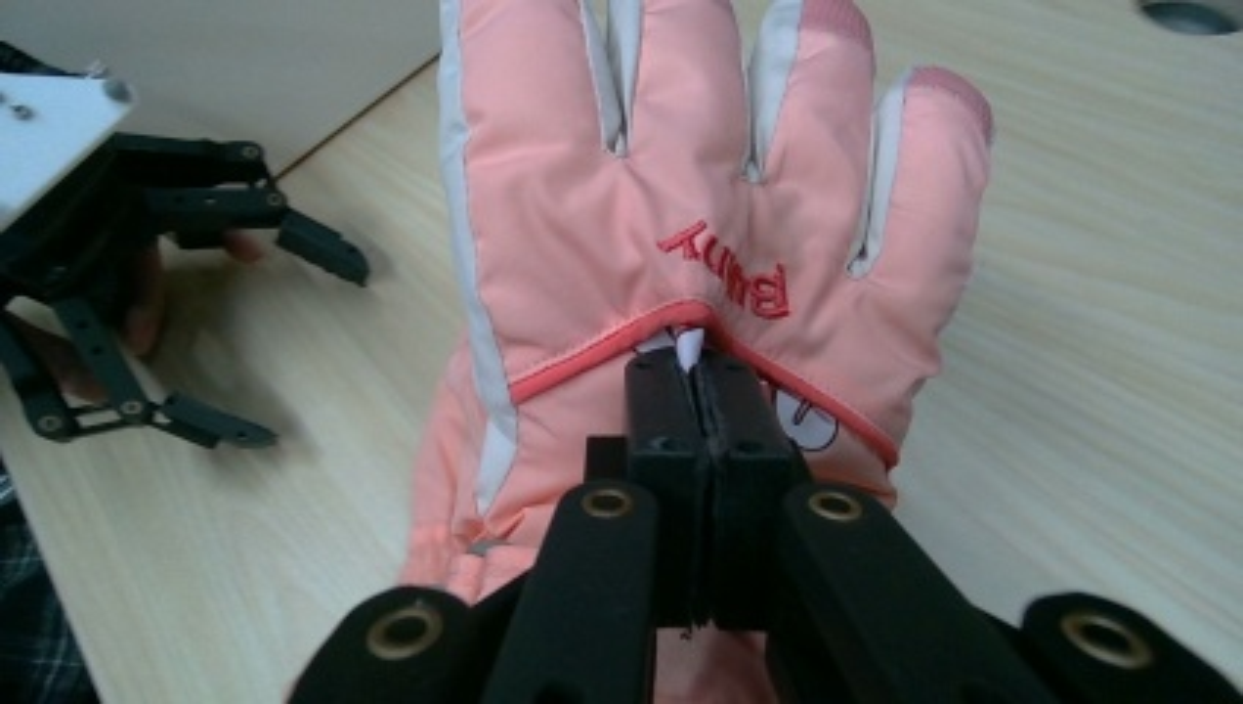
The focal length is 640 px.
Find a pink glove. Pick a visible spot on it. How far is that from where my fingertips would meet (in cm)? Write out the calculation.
Where the fingertips would meet: at (670, 388), depth ≈ 11.2 cm
Pink glove: at (684, 195), depth ≈ 10.6 cm
Forward = object depth - fingertip depth = 10.6 - 11.2 = -0.6 cm
Right of the fingertips ≈ 0.2 cm
Down from the fingertips ≈ -3.2 cm
Total distance = sqrt(forward^2 + right^2 + down^2) = sqrt((-0.6)^2 + 0.2^2 + (-3.2)^2) = 3.3 cm
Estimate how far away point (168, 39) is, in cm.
28.5
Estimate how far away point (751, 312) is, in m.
0.122
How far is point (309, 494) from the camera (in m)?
0.252
